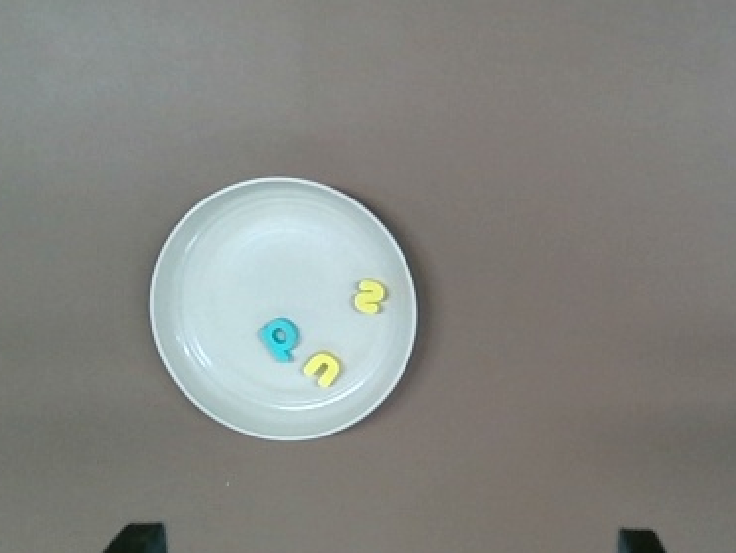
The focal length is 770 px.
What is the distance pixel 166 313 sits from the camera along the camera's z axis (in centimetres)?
59.2

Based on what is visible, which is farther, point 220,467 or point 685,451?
point 220,467

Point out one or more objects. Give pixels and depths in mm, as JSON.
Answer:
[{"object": "beige plate", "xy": [237, 245], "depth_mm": 587}]

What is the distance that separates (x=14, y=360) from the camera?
0.634 meters

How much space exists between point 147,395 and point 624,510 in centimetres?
38.9

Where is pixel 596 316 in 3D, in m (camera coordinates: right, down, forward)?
(0.174, 0.031, 0.567)

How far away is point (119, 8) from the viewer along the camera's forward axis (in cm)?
57.6

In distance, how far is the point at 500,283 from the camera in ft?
1.877

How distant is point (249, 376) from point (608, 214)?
0.985 feet

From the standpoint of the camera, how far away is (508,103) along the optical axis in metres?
0.550

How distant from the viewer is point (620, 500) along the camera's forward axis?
0.587 metres

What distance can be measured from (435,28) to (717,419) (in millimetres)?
366

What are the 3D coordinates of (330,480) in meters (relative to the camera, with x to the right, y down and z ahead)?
(-0.028, 0.163, 0.617)

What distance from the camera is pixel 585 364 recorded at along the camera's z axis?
574 millimetres

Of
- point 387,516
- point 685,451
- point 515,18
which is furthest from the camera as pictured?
point 387,516

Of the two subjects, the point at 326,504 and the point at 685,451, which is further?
the point at 326,504

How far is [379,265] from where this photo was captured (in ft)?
1.874

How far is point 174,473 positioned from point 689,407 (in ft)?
1.349
